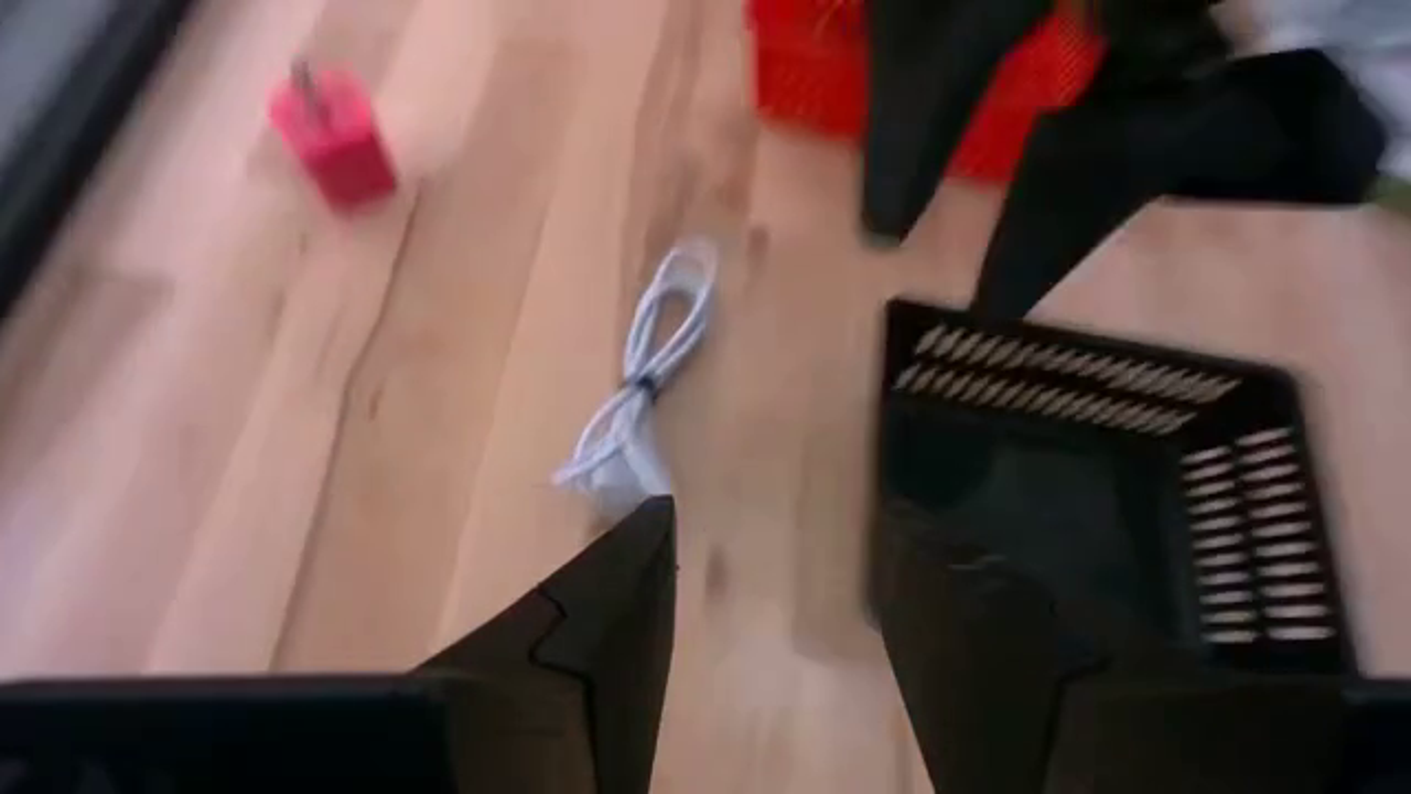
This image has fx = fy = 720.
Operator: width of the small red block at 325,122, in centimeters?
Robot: 3.2cm
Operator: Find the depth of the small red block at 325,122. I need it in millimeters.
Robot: 272mm
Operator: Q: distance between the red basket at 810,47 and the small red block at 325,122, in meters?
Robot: 0.195m
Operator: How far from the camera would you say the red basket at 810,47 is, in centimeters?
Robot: 29.5cm
